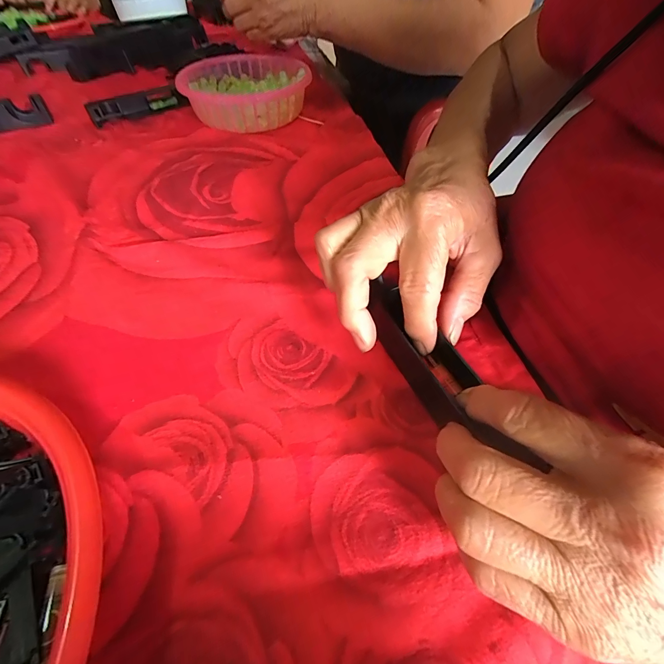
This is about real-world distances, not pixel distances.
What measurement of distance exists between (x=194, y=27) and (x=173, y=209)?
23.18 inches

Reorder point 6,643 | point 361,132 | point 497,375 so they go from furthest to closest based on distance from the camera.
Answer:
point 361,132 → point 497,375 → point 6,643

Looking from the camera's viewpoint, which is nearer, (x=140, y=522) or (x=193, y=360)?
(x=140, y=522)

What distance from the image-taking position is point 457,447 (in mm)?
140

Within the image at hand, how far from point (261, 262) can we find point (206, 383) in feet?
0.383

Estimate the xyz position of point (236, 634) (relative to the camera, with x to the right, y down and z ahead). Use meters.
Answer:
(-0.039, 0.124, 0.139)

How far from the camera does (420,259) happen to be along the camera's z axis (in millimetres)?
182

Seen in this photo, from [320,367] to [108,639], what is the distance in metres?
0.155

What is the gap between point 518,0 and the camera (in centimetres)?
41.6

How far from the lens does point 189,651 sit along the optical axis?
5.34 inches

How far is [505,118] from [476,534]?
0.349m

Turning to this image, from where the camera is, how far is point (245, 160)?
0.392m

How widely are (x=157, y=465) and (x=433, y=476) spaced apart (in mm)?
146

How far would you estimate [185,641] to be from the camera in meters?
0.138

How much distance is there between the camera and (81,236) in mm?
284

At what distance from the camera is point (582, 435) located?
12.4 centimetres

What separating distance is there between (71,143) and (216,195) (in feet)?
0.732

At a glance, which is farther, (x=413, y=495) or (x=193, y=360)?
(x=193, y=360)

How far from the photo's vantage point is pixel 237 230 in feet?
1.007

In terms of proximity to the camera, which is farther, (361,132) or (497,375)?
(361,132)

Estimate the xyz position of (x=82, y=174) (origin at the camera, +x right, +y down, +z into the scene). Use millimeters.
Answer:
(-266, -168, 362)

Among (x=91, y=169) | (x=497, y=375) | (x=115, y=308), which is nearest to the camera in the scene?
(x=497, y=375)

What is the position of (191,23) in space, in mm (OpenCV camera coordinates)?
(-277, -609, 669)
